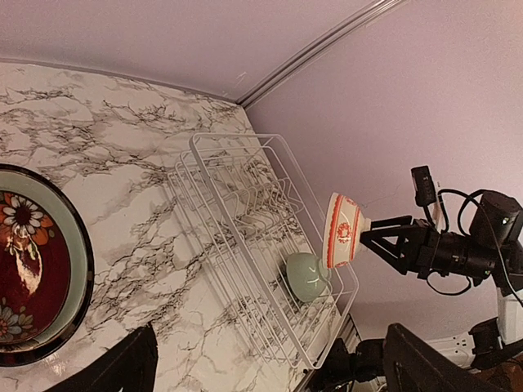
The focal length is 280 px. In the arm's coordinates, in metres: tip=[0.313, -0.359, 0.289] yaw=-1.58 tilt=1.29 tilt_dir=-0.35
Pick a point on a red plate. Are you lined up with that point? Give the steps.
Red plate: pixel (35, 263)
Where the gripper would land, going straight down: (83, 354)
Offset right in the image ≈ -0.087 m
Offset up in the image ≈ 0.071 m
Image right, in the arm's axes = (cos(yaw), sin(yaw)) = (cos(-1.58), sin(-1.58)) = (-0.009, -1.000)
Image up, in the arm's axes = (-sin(yaw), cos(yaw)) = (1.000, -0.009)
Move = offset right · image right + offset up · image up = -0.087 · (-0.009, -1.000) + 0.071 · (1.000, -0.009) = (0.072, 0.086) m
Goal = tip + move = (0.313, -0.359) + (0.072, 0.086) = (0.385, -0.273) m
Length of the move = √(0.072² + 0.086²) = 0.112 m
Lined up (within 0.02 m)? 0.112 ≥ 0.02, so no
